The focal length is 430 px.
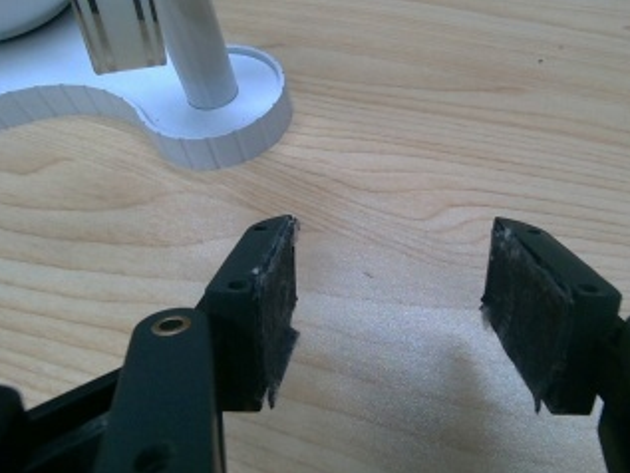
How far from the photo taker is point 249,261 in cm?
8.5

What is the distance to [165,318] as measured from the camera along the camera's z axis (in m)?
0.073

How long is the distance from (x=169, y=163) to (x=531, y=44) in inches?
6.68

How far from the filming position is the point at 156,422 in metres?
0.053

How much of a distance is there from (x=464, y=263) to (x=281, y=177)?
2.88 inches

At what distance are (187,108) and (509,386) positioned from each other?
148 millimetres

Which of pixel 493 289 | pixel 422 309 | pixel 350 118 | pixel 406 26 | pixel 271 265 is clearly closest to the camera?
pixel 271 265

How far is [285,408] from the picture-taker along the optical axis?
11.6cm

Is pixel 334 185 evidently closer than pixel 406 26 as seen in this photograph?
Yes

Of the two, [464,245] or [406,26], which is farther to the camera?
[406,26]

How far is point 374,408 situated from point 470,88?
0.137 metres

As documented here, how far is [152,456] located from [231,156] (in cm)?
13.0

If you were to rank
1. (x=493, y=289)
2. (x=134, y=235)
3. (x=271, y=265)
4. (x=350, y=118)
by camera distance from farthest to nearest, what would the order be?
(x=350, y=118), (x=134, y=235), (x=493, y=289), (x=271, y=265)

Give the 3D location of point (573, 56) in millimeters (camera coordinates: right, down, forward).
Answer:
(117, -82, 184)

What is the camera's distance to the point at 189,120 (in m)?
0.167

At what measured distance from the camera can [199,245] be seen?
15.0cm

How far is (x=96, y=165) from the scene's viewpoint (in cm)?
17.8

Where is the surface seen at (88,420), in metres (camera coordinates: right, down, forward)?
(-0.034, 0.028, 0.069)

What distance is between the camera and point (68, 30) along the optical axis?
0.213 meters

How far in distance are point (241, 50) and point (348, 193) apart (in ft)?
0.274

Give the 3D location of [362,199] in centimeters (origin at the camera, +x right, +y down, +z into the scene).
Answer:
(1.7, -1.3, 15.3)

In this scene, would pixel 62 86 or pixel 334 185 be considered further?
pixel 62 86

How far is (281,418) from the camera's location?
0.378 feet
